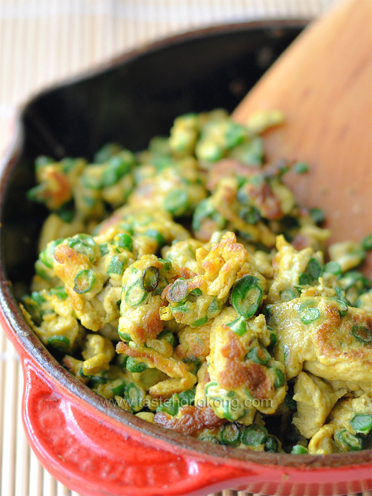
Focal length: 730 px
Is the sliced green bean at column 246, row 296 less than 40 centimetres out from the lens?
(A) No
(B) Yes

B

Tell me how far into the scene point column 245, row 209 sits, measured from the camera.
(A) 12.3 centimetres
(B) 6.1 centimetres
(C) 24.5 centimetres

C

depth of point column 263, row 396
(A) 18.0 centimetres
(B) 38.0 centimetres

A

